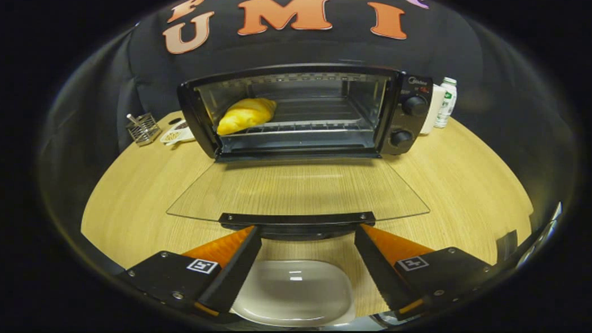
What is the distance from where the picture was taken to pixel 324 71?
0.673 ft

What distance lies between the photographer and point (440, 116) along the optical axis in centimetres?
39.5

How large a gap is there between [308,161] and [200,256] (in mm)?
267

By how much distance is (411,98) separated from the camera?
0.672ft

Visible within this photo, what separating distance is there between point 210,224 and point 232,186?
8.5cm

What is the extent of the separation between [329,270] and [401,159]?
270 millimetres

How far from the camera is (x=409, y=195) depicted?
0.824 feet

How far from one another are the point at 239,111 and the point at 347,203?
0.229m

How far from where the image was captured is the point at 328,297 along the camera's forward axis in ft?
0.483

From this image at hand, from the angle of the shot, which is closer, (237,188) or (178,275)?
(178,275)

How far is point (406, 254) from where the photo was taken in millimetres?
85

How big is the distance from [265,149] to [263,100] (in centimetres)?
10.6

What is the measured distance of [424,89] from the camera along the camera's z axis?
0.192m

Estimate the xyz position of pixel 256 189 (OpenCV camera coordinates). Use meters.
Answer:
(-0.063, 0.042, 0.285)

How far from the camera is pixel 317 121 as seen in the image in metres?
0.295

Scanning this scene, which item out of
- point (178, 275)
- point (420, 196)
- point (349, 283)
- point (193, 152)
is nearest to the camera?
point (178, 275)

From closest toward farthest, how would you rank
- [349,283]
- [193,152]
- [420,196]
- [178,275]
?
[178,275], [349,283], [420,196], [193,152]

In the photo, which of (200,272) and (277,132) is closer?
(200,272)

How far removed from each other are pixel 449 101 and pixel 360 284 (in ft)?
1.809

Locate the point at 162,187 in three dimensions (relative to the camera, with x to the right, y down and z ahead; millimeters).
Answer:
(-274, 48, 303)

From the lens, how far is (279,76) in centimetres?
21.5

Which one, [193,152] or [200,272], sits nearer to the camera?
[200,272]

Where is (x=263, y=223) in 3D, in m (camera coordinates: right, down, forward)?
(-0.036, 0.071, 0.192)
